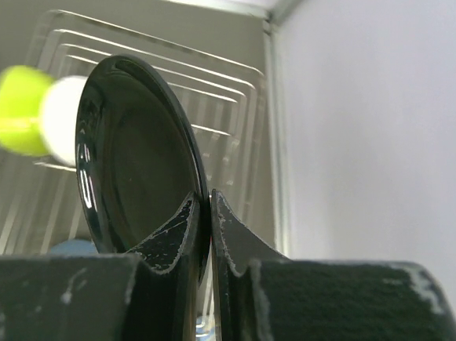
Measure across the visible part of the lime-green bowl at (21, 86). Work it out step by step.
Physical span ≈ 9.8 cm
Opposite edges: (16, 152), (22, 65)
Apparent span = √((22 − 16)² + (152 − 65)²) = 87 px
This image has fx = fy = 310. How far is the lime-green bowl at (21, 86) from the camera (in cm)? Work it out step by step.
Distance from the camera = focal length × physical span / apparent span = 310 × 9.8 / 87 = 34.9 cm
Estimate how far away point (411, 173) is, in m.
0.35
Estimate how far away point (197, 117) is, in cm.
53.0
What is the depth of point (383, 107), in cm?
39.6
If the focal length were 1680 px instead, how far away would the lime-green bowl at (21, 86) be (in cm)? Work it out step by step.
Distance from the camera = focal length × physical span / apparent span = 1680 × 9.8 / 87 = 189.2 cm
